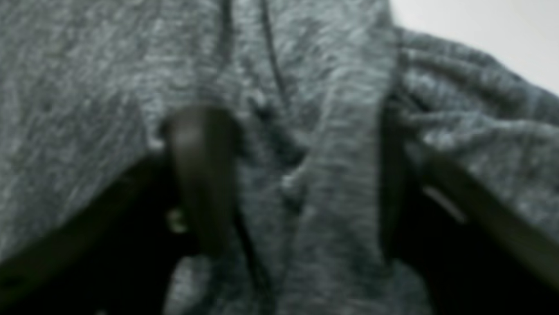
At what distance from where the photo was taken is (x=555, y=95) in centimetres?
11.4

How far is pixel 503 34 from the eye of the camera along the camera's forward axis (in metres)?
0.126

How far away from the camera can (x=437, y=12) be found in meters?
0.130

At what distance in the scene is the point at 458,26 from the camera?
12.8cm

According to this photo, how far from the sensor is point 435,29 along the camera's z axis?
0.127 metres

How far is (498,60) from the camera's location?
0.399ft

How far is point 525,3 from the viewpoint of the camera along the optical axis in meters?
0.128
